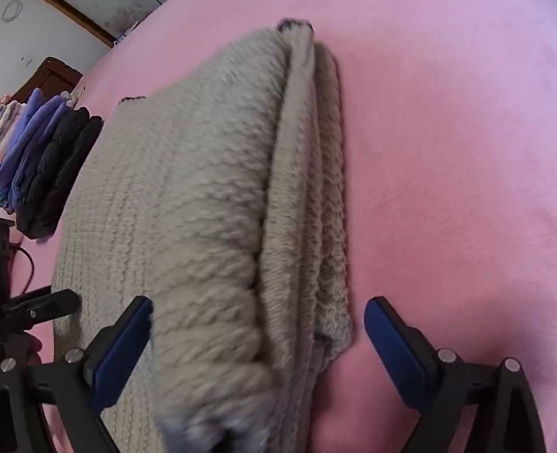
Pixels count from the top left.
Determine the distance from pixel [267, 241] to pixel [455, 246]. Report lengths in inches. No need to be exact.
3 in

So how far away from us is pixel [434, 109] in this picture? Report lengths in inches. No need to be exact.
4 in

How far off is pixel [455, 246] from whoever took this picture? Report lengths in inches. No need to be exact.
4 in

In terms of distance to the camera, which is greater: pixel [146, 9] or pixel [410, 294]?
pixel [146, 9]

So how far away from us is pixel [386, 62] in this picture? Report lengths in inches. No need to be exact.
5 in

